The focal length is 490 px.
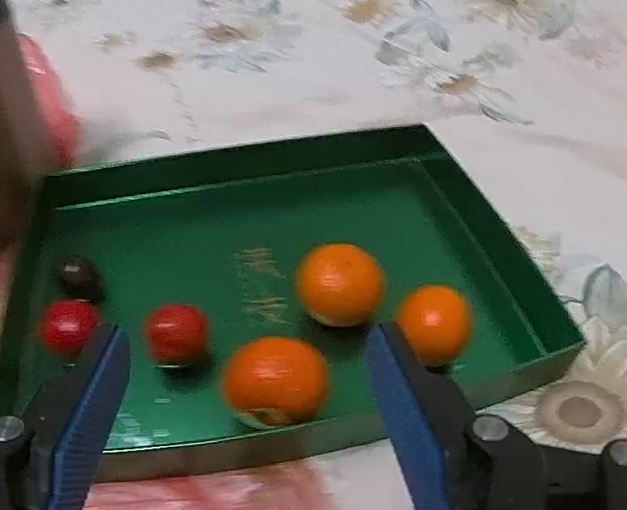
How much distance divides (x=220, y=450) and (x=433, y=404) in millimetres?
134

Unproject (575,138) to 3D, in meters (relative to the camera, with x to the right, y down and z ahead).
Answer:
(0.240, -0.097, 0.391)

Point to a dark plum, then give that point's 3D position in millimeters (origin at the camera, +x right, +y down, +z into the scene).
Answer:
(78, 277), at (-135, 16, 263)

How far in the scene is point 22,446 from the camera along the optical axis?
0.07m

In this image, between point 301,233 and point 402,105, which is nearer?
point 301,233

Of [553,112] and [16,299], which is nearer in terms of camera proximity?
[16,299]

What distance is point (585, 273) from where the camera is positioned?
285 millimetres

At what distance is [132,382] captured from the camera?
9.44 inches

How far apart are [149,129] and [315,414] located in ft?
0.98

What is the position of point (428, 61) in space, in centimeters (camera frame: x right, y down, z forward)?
(13.0, -20.6, 49.5)

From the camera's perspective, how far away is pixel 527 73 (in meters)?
0.47

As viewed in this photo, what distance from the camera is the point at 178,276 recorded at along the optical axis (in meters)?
0.29

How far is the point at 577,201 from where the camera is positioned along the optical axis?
1.108ft

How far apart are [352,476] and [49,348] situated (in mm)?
165

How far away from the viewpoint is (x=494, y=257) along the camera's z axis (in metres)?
0.31

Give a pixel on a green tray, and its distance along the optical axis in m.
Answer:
[501, 241], 0.295 m

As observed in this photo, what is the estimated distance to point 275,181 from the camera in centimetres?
36.5

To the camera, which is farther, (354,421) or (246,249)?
(246,249)

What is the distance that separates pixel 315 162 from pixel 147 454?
25.0cm
